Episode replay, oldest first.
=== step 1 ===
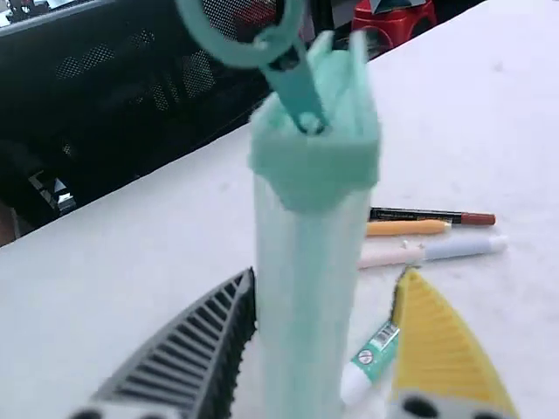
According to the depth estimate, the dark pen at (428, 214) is 33 cm from the camera.
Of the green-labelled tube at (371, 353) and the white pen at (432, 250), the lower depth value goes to the green-labelled tube.
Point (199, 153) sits 50 cm from the camera.
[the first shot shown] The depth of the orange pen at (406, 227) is 33 cm.
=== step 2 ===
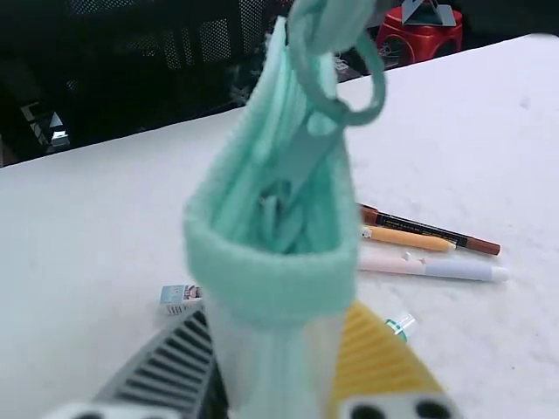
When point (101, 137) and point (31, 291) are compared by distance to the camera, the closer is point (31, 291).
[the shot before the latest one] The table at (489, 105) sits 43 cm from the camera.
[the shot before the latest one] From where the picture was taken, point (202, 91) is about 62 cm away.
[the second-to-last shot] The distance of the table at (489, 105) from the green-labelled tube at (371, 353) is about 32 cm.
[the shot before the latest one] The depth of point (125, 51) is 50 cm.
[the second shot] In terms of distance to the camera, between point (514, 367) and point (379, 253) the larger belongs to point (379, 253).
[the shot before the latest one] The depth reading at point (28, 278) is 40 cm.
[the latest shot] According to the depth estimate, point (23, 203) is 39 cm from the camera.
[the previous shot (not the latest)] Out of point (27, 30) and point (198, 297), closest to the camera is point (198, 297).
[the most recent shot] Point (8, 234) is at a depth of 36 cm.
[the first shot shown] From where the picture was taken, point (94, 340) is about 33 cm away.
